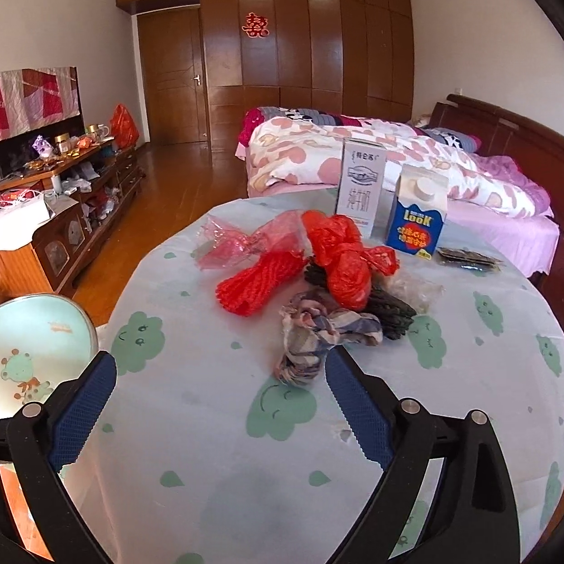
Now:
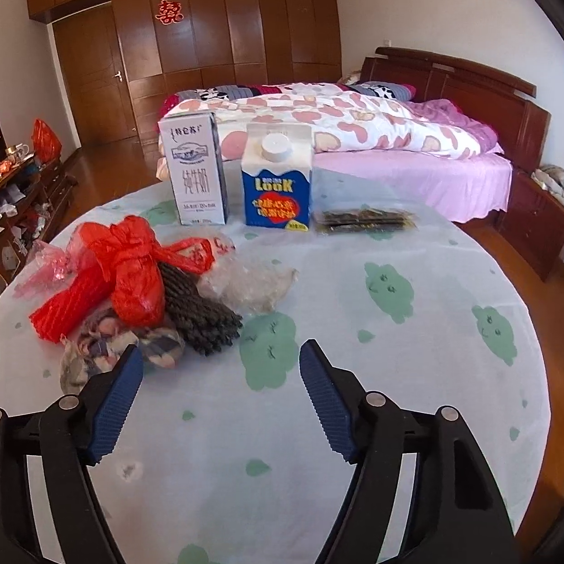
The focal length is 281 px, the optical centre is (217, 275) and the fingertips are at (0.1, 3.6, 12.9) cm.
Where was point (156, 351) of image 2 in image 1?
[374, 329]
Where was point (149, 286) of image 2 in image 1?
[367, 276]
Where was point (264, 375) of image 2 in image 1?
[429, 358]
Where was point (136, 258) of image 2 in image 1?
[355, 252]
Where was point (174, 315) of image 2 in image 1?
[373, 304]
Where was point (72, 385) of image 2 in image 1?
[294, 355]
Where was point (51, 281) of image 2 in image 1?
[229, 257]
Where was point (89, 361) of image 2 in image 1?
[316, 334]
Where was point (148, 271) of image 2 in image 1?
[365, 264]
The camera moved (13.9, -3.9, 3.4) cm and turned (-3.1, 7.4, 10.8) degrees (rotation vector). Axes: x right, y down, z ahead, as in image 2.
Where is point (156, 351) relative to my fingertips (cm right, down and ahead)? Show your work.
Same point in image 1: (374, 329)
Lens distortion: too large to triangulate
Estimated depth ≈ 17.1 cm
Right of the camera ≈ -3.9 cm
Down from the camera ≈ 4.9 cm
From the fingertips = (right, down, depth) - fingertips = (-3.9, 4.9, 17.1) - (0.1, 3.6, 12.9) = (-4.0, 1.3, 4.2) cm
If I closed now, would that point be between the fingertips? no
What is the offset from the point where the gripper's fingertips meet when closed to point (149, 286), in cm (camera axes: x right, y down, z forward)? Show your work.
Same point in image 1: (367, 276)
Lens distortion: too large to triangulate
Estimated depth ≈ 18.7 cm
Right of the camera = (x - centre x) * depth / focal length = (149 - 217) * 18.7 / 281 = -4.5 cm
Down from the camera = (y - centre y) * depth / focal length = (286 - 275) * 18.7 / 281 = 0.7 cm
From the fingertips = (right, down, depth) - fingertips = (-4.5, 0.7, 18.7) - (0.1, 3.6, 12.9) = (-4.6, -2.9, 5.8) cm
If I closed now, would that point be between the fingertips? no
